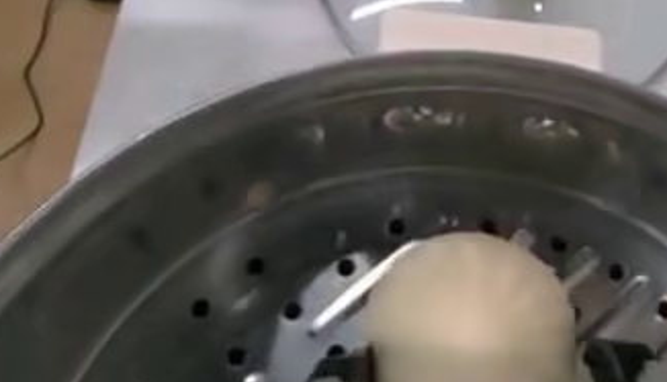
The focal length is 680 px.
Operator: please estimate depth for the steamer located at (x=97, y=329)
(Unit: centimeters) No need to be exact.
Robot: The camera is 24 centimeters from the steamer located at (x=97, y=329).
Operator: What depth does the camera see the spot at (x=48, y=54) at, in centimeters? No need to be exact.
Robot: 136 centimeters from the camera.
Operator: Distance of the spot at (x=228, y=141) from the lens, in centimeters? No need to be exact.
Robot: The depth is 21 centimeters.
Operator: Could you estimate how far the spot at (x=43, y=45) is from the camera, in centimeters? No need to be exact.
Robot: Roughly 137 centimeters from the viewpoint.
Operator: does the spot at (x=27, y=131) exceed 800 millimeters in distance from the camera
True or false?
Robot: true
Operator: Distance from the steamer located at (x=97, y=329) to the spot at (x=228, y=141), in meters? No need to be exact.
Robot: The distance is about 0.08 meters.
